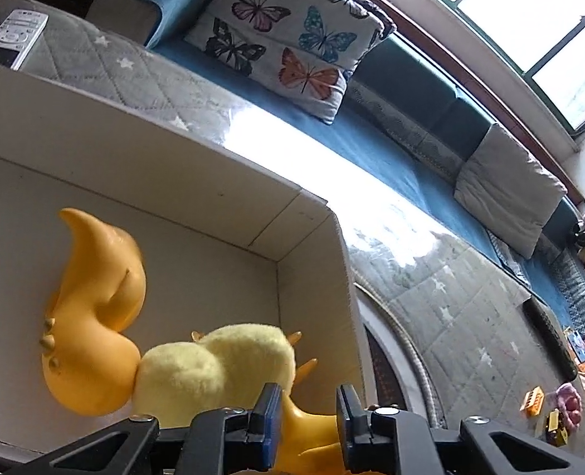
(1) In this image, is the spot at column 270, row 96 over 1100 mm away from the camera? Return a boolean.
Solution: True
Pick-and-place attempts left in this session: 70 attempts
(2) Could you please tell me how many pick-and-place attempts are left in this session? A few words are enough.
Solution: 70 attempts
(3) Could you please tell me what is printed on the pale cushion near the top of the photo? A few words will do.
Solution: colourful butterflies
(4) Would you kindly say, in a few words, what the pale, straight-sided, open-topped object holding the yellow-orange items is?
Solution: an open box
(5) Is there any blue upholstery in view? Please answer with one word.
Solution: Yes
(6) which of the spot at column 76, row 256 and the spot at column 554, row 151 does the camera see from farther away
Solution: The spot at column 554, row 151 is further away.
(7) I need to know which of the grey quilted star-patterned mat located at column 453, row 303 and the spot at column 334, row 79 is farther from the camera.
Solution: I think the spot at column 334, row 79.
(8) is the camera less than 2000 mm away from the spot at column 429, row 77
Return a boolean.
Solution: True
